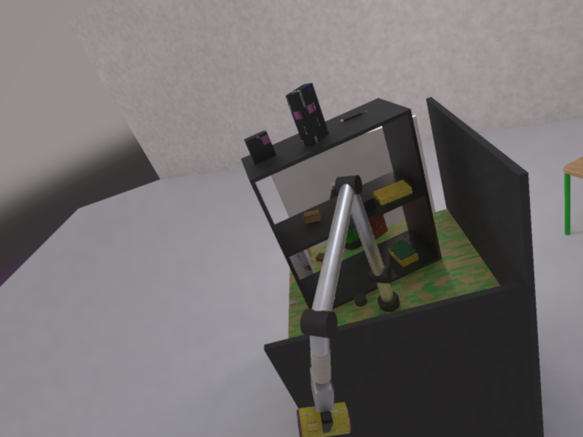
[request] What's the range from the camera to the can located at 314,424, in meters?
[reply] Roughly 0.88 m.
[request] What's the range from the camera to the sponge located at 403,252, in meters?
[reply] Roughly 1.46 m.
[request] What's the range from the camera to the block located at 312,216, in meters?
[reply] Roughly 1.37 m.
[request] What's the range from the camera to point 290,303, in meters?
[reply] Roughly 1.52 m.
